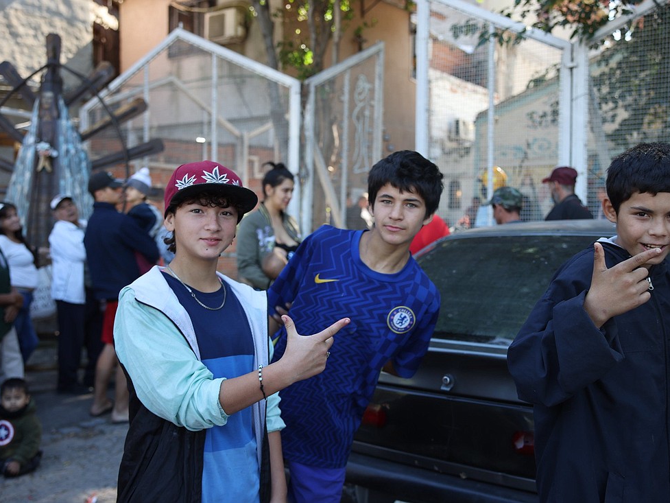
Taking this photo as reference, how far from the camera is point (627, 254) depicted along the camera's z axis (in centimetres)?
177

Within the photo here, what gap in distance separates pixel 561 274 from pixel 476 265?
1.55m

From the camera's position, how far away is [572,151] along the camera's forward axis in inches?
265

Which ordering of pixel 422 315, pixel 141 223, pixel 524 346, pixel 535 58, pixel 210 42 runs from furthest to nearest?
pixel 210 42
pixel 535 58
pixel 141 223
pixel 422 315
pixel 524 346

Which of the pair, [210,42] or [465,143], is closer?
[465,143]

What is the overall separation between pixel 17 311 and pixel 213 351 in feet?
12.8

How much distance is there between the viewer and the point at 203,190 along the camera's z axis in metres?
1.91

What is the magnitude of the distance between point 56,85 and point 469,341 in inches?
274

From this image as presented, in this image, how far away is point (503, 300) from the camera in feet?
9.92

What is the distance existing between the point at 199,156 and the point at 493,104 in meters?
4.44

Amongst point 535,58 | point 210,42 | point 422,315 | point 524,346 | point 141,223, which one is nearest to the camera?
point 524,346

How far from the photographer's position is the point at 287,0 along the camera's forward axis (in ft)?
39.0

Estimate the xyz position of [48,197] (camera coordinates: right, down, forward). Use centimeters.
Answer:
(-333, -62, 775)

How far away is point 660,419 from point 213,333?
1.22 m

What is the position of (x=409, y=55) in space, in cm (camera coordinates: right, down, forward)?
(158, -419, 1406)

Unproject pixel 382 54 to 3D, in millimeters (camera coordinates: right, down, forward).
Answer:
(725, -3012, 10079)

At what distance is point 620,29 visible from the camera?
21.3 ft

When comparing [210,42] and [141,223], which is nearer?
[141,223]

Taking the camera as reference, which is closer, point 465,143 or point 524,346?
point 524,346

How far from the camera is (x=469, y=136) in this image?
24.1 feet

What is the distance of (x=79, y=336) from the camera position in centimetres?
619

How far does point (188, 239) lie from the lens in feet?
6.33

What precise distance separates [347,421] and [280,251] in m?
1.60
